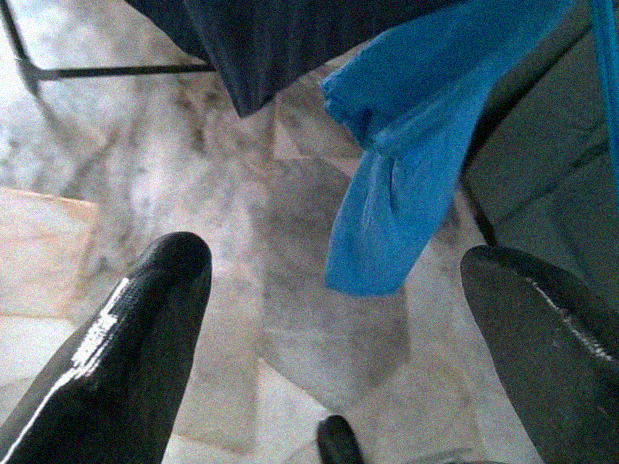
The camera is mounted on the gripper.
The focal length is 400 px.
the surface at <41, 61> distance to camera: 0.794 m
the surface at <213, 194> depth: 0.800 m
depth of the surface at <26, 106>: 0.752 m
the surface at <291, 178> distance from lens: 0.877 m
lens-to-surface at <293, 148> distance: 0.913 m
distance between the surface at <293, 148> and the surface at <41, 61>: 0.543 m
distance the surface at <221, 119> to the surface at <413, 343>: 0.640 m
